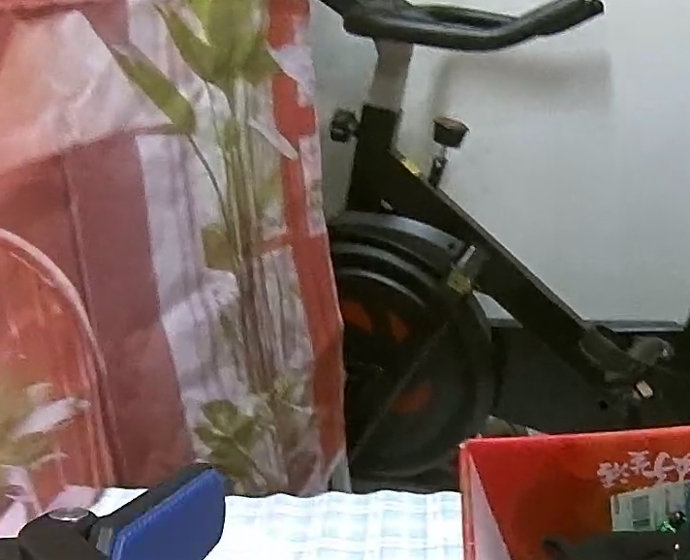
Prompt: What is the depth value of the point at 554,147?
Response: 131.5 cm.

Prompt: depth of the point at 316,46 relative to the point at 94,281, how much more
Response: 62.2 cm.

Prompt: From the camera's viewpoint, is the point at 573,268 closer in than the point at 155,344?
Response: No.

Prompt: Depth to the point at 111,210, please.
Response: 67.9 cm.

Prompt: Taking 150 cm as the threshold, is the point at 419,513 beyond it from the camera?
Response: No.

